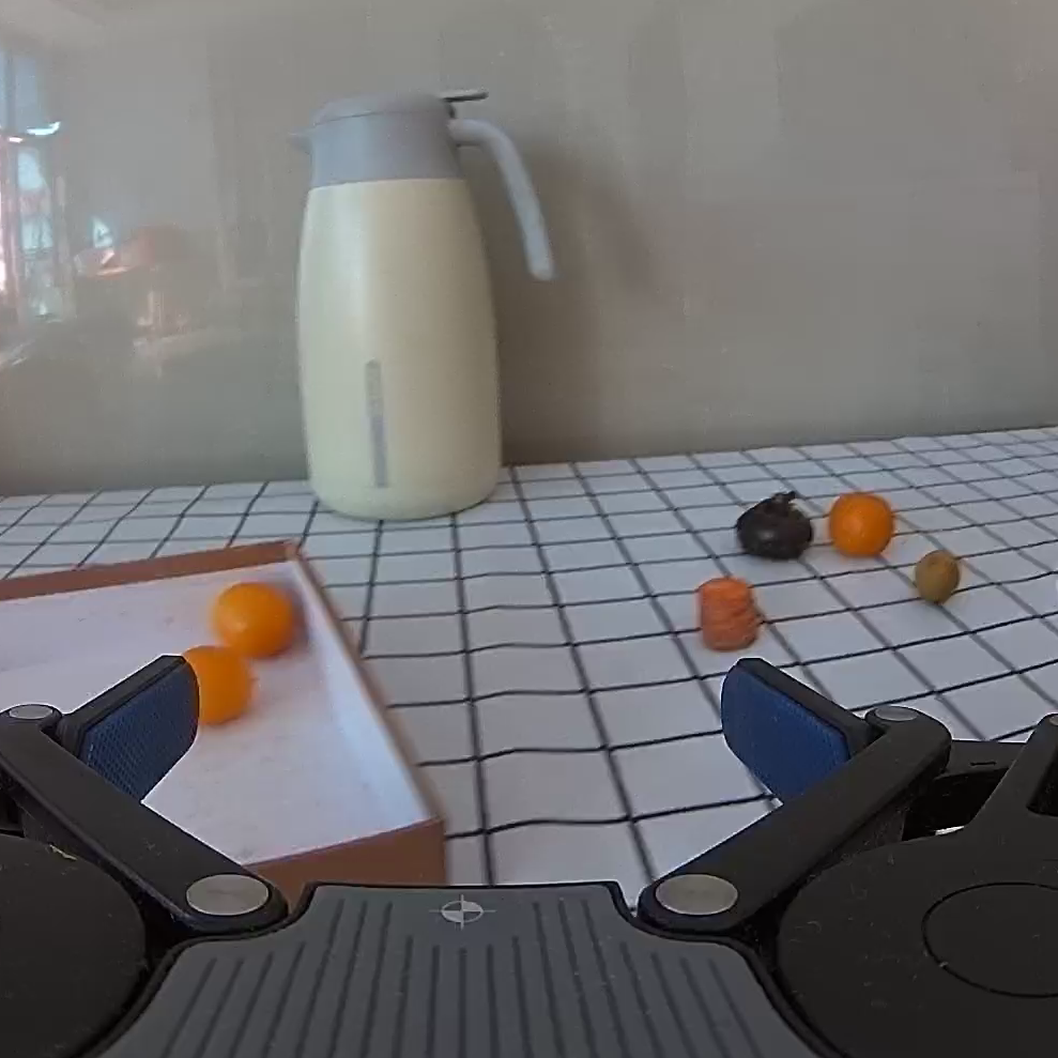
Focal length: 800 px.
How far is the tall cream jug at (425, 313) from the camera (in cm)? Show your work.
Actual size ≈ 27.3 cm
Edge pixels: (425, 93), (425, 516)
Size in pixels = 516 − 93 = 423 px
Depth = focal length × actual size / size in pixels = 800 × 27.3 / 423 = 51.6 cm
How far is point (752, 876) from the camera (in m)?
0.062
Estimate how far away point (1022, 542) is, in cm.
40.7
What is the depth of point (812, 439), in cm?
66.5
